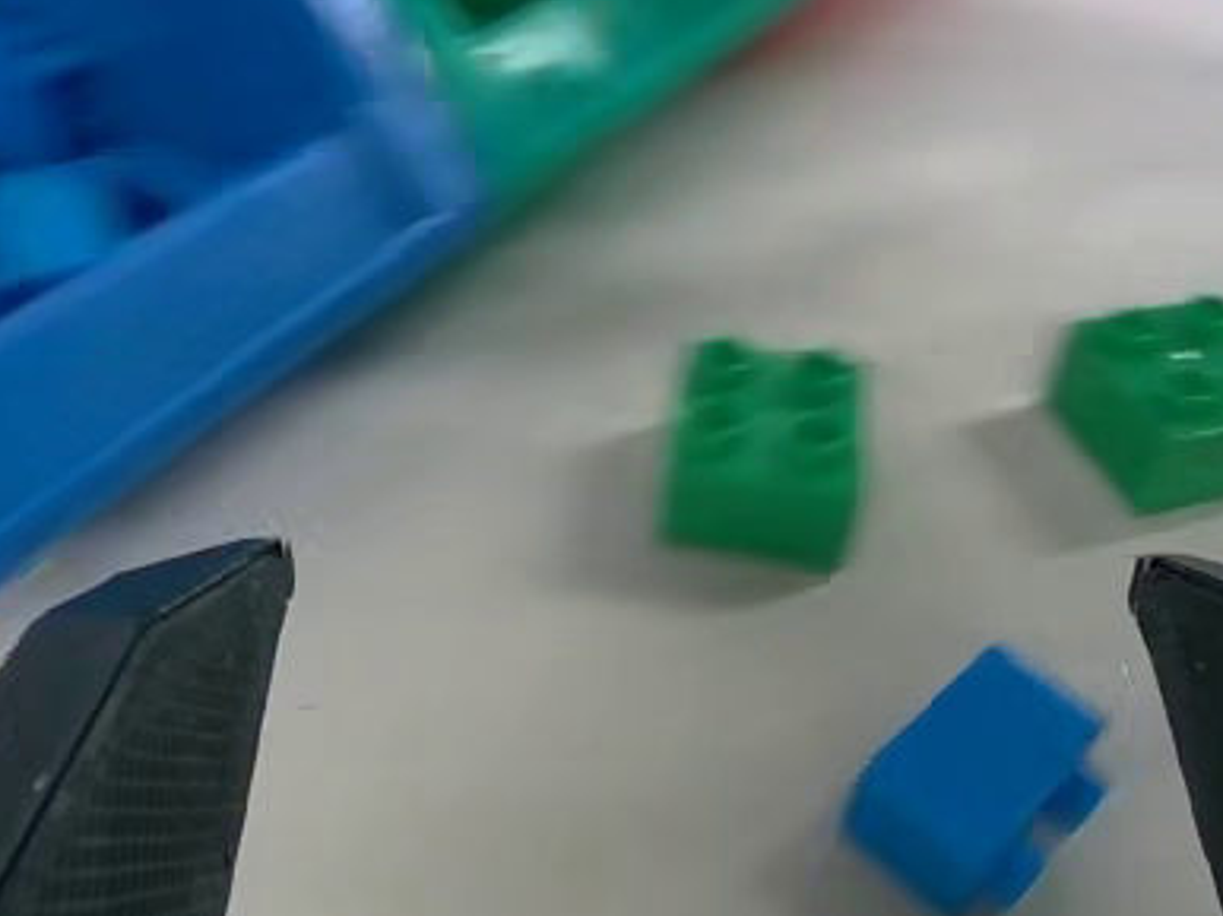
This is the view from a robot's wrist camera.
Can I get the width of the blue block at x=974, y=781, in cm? around 3 centimeters
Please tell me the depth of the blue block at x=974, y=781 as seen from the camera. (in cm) around 16 centimeters
